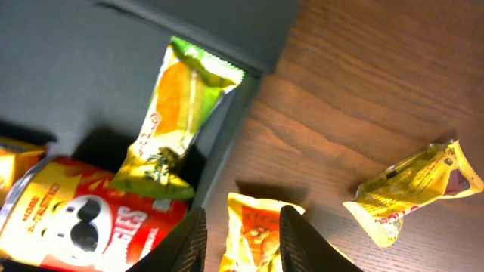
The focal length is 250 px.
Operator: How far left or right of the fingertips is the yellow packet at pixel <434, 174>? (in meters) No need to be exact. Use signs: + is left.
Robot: -0.16
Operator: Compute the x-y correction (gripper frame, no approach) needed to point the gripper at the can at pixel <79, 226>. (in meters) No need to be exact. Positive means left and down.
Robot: +0.10, +0.04
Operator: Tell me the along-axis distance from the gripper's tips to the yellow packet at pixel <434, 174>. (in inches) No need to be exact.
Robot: 4
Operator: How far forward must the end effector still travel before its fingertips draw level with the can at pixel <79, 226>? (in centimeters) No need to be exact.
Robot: 4
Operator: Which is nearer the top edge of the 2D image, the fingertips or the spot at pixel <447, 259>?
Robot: the fingertips
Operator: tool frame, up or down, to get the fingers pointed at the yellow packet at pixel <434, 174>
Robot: down
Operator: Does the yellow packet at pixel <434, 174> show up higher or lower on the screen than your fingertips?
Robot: higher
